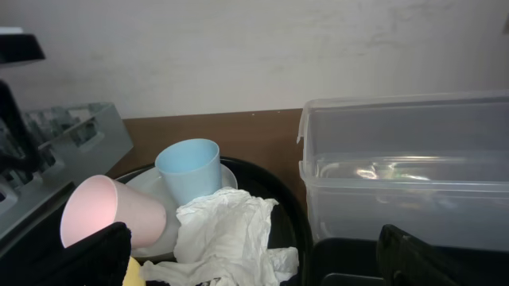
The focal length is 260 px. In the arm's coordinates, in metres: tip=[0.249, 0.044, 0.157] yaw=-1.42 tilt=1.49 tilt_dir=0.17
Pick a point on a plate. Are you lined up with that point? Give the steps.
Plate: pixel (147, 182)
Where the gripper would land, going straight down: below the picture
Offset right in the picture ~ -0.192 m
Offset up in the picture ~ 0.256 m
Picture right, in the arm's axes = (cos(yaw), sin(yaw)) = (cos(-1.42), sin(-1.42)) = (0.150, -0.989)
Picture up, in the arm's axes = (-sin(yaw), cos(yaw)) = (0.989, 0.150)
Move = offset right * picture right + offset up * picture up = -0.192 * (0.150, -0.989) + 0.256 * (0.989, 0.150) = (0.224, 0.228) m
New position = tip + move = (0.249, 0.044) + (0.224, 0.228) = (0.473, 0.272) m
Length of the move = sqrt(0.224**2 + 0.228**2) = 0.320 m
Lined up (within 0.02 m)? 0.320 >= 0.02, so no
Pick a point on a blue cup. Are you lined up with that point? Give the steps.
Blue cup: pixel (188, 162)
Where the gripper would land, going straight down: below the picture
Offset right in the picture ~ -0.104 m
Offset up in the picture ~ 0.222 m
Picture right, in the arm's axes = (cos(yaw), sin(yaw)) = (cos(-1.42), sin(-1.42)) = (0.150, -0.989)
Picture up, in the arm's axes = (-sin(yaw), cos(yaw)) = (0.989, 0.150)
Move = offset right * picture right + offset up * picture up = -0.104 * (0.150, -0.989) + 0.222 * (0.989, 0.150) = (0.204, 0.136) m
New position = tip + move = (0.249, 0.044) + (0.204, 0.136) = (0.453, 0.180) m
Length of the move = sqrt(0.204**2 + 0.136**2) = 0.245 m
Lined up (within 0.02 m)? 0.245 >= 0.02, so no
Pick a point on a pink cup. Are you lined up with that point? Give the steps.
Pink cup: pixel (106, 195)
Where the gripper would land, going straight down: below the picture
Offset right in the picture ~ -0.173 m
Offset up in the picture ~ 0.147 m
Picture right, in the arm's axes = (cos(yaw), sin(yaw)) = (cos(-1.42), sin(-1.42)) = (0.150, -0.989)
Picture up, in the arm's axes = (-sin(yaw), cos(yaw)) = (0.989, 0.150)
Move = offset right * picture right + offset up * picture up = -0.173 * (0.150, -0.989) + 0.147 * (0.989, 0.150) = (0.119, 0.193) m
New position = tip + move = (0.249, 0.044) + (0.119, 0.193) = (0.368, 0.237) m
Length of the move = sqrt(0.119**2 + 0.193**2) = 0.227 m
Lined up (within 0.02 m)? 0.227 >= 0.02, so no
